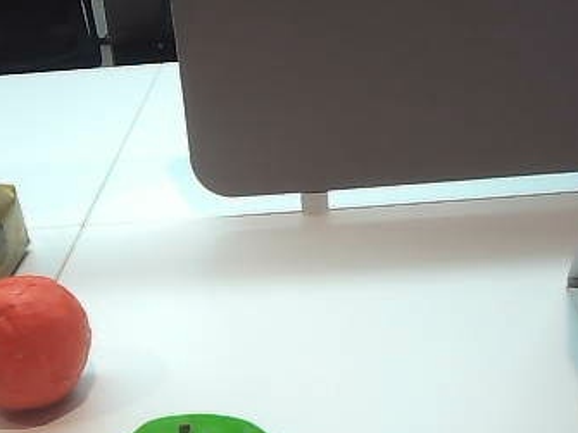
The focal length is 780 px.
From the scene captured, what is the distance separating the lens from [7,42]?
303.4 cm

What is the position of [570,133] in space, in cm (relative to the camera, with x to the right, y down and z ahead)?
(22.5, -6.6, 64.5)

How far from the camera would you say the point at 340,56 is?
610 mm

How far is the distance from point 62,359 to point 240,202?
1.040ft

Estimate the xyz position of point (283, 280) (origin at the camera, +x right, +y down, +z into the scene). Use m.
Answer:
(-0.004, 0.045, 0.550)

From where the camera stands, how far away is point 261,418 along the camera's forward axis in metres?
0.401

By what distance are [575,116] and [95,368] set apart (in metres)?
0.423

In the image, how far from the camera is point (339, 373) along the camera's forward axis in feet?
1.429

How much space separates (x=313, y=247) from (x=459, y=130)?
0.511 ft

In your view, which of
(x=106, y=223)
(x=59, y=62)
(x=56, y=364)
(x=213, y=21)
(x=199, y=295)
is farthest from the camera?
(x=59, y=62)

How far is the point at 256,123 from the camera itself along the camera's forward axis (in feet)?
2.059

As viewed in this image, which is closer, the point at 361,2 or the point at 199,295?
the point at 199,295

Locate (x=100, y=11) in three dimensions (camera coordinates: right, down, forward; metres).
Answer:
(-0.852, -0.927, 3.580)

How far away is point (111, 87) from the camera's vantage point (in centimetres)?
117.2

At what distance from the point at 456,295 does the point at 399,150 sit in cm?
16.8

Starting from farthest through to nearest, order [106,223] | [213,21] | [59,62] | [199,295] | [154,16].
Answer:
[154,16], [59,62], [106,223], [213,21], [199,295]

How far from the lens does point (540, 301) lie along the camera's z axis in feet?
1.648

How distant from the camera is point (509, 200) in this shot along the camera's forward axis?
2.169ft

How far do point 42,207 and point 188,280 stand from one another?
0.226 m

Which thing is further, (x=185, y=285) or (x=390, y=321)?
(x=185, y=285)

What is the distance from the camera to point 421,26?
0.605 m

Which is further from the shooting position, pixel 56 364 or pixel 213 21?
pixel 213 21

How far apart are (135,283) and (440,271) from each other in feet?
0.709
